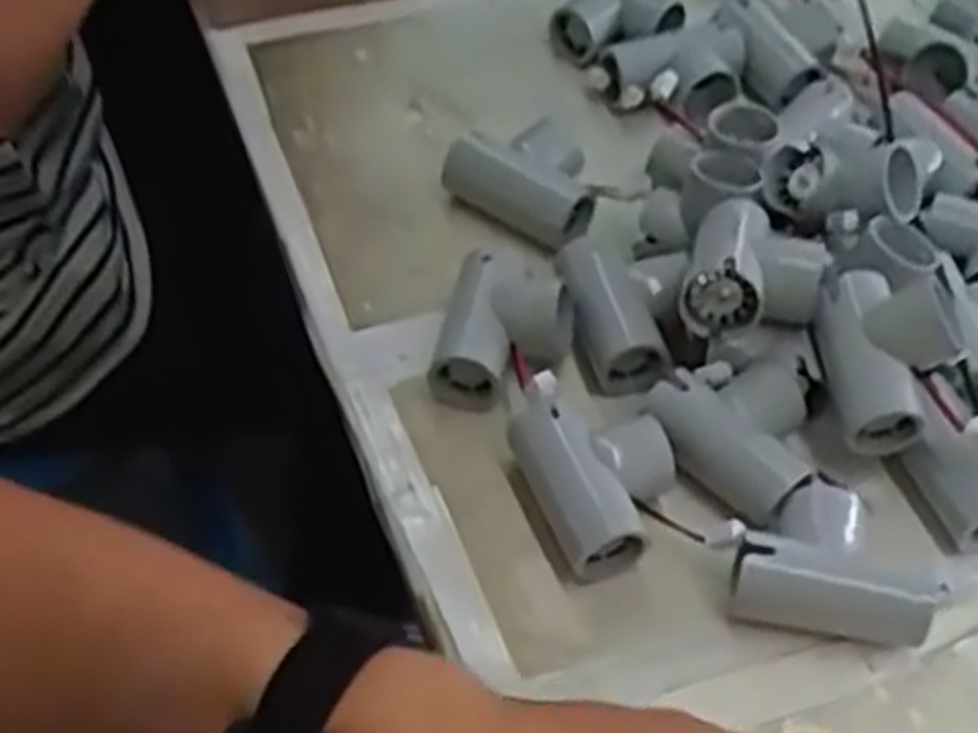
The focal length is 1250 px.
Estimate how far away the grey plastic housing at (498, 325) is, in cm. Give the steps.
Endpoints: (479, 249), (479, 409)
Real span ≈ 7.3 cm
Apparent span = 409 - 249 = 160 px
Depth = focal length · real span / apparent span = 1250 · 7.3 / 160 = 57.0 cm
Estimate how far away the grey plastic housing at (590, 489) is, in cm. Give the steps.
Endpoints: (651, 416), (577, 578)
Real span ≈ 7.4 cm
Apparent span = √((651 - 577)² + (578 - 416)²) = 178 px
Depth = focal length · real span / apparent span = 1250 · 7.4 / 178 = 52.0 cm
